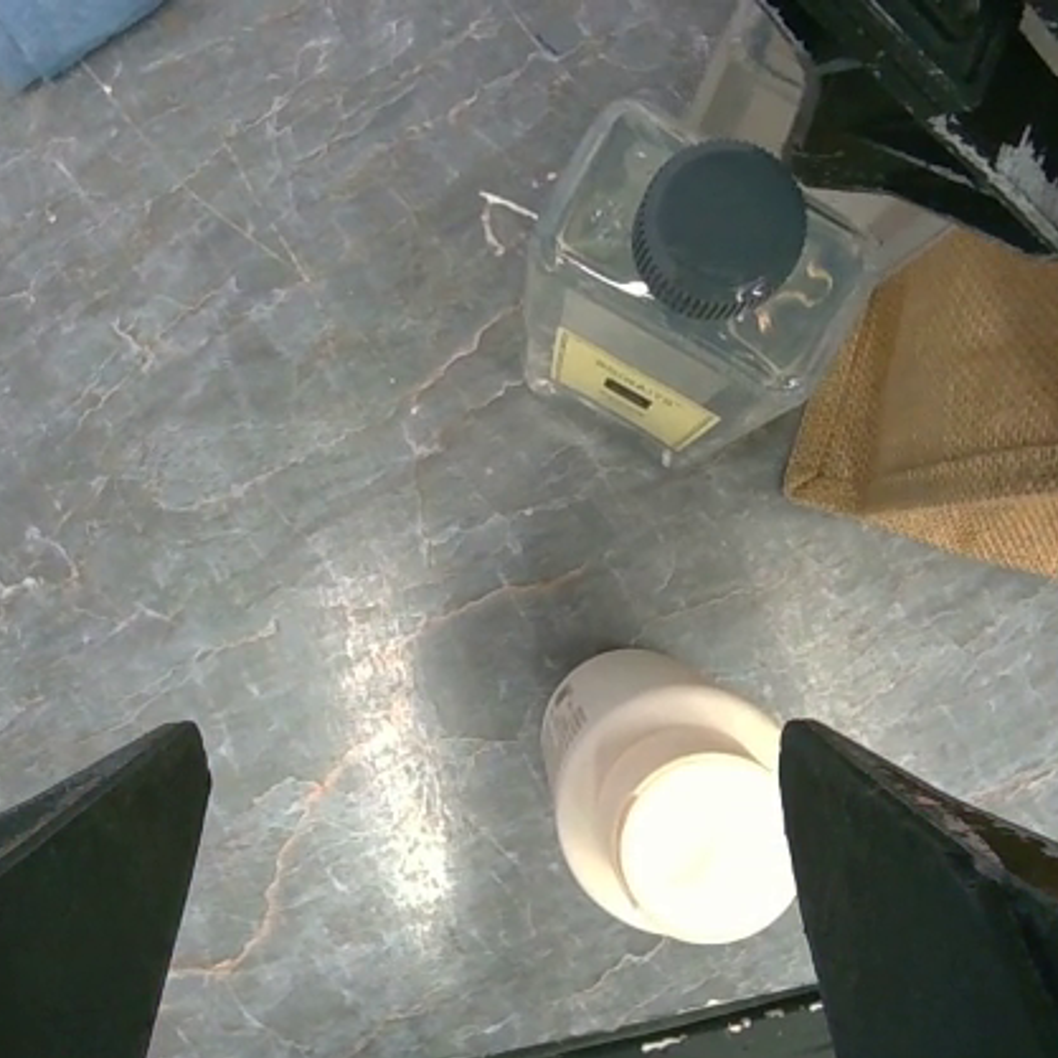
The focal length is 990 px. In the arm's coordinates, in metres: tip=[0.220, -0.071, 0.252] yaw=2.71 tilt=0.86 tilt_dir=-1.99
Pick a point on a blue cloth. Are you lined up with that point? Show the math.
Blue cloth: pixel (21, 39)
Spot straight below the gripper: (506, 645)
Gap right in the picture ≈ -0.174 m
Gap up in the picture ≈ 0.225 m
Picture right, in the arm's axes = (cos(yaw), sin(yaw)) = (cos(2.71), sin(2.71)) = (-0.908, 0.418)
Picture up, in the arm's axes = (-sin(yaw), cos(yaw)) = (-0.418, -0.908)
Move = gap right * picture right + gap up * picture up = -0.174 * (-0.908, 0.418) + 0.225 * (-0.418, -0.908) = (0.064, -0.277) m
New position = tip + move = (0.220, -0.071) + (0.064, -0.277) = (0.284, -0.348) m
Distance to move = sqrt(0.064^2 + (-0.277)^2) = 0.284 m
Lined up (within 0.02 m)? 0.284 >= 0.02, so no
